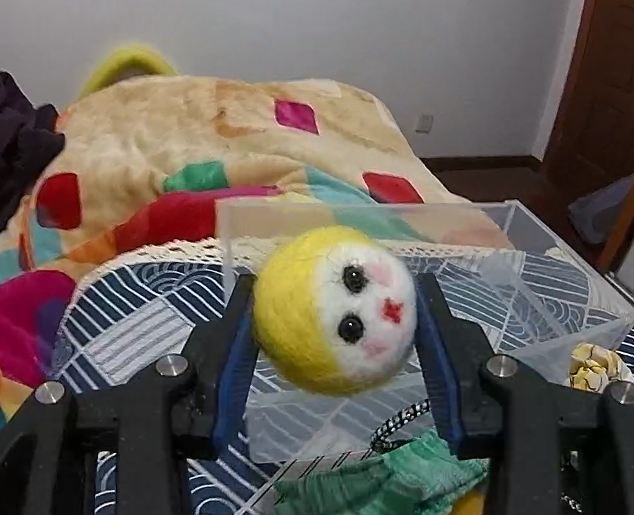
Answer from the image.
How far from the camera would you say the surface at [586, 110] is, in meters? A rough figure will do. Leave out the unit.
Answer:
1.78
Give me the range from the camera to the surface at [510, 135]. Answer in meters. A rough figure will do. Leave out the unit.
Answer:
2.10
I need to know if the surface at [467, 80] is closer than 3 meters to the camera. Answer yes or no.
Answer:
Yes
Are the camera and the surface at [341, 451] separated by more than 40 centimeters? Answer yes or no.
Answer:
No
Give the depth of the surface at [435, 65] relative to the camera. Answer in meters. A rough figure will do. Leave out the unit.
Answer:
1.68
